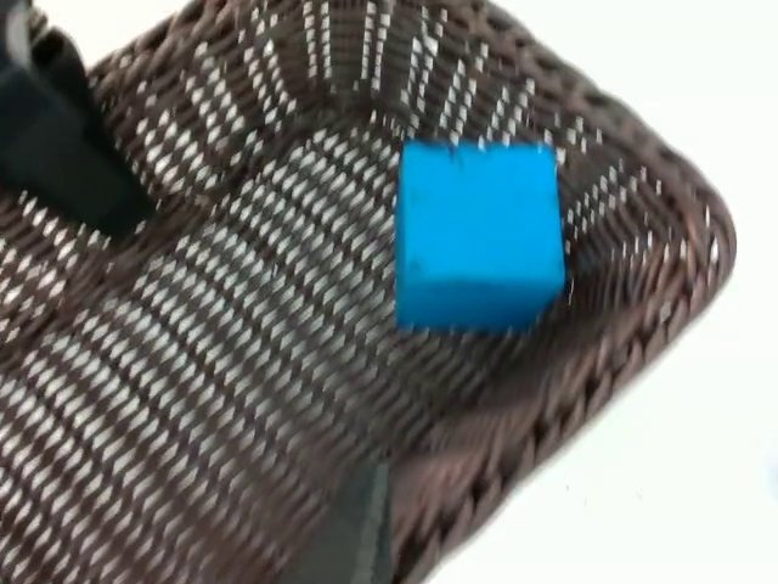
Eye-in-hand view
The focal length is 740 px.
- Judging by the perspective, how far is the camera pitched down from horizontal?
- 66°
